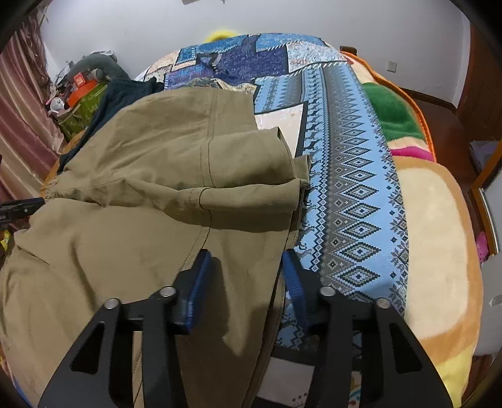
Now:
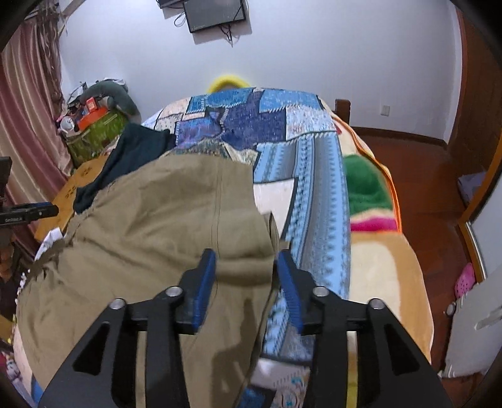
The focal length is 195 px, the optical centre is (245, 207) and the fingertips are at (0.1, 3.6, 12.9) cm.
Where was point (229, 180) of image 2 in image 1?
[225, 107]
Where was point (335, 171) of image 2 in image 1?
[353, 91]
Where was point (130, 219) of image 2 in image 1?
[99, 154]
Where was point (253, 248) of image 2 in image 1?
[261, 166]
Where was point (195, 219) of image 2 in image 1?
[180, 143]
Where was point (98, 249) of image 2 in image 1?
[72, 202]
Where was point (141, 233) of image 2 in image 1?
[111, 167]
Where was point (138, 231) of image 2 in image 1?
[108, 165]
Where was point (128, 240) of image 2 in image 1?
[96, 177]
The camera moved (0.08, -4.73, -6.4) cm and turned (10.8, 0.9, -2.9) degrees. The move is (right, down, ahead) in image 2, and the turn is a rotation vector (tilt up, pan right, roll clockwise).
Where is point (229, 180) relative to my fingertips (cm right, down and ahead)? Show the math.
In image 1: (225, 107)
Lens distortion: too large to triangulate
Estimated depth ≈ 35.9 cm
Right of the camera ≈ -3.1 cm
Down from the camera ≈ -5.1 cm
Offset = (right, down, depth) - fingertips = (-3.1, -5.1, 35.9) - (0.1, 3.6, 12.9) = (-3.2, -8.7, 23.0) cm
Between the fingers? no
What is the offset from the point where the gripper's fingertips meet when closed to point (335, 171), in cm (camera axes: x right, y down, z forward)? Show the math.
In image 1: (353, 91)
Lens distortion: too large to triangulate
Estimated depth ≈ 29.3 cm
Right of the camera ≈ 14.8 cm
Down from the camera ≈ -6.0 cm
Offset = (right, down, depth) - fingertips = (14.8, -6.0, 29.3) - (0.1, 3.6, 12.9) = (14.7, -9.6, 16.4) cm
Between the fingers? no
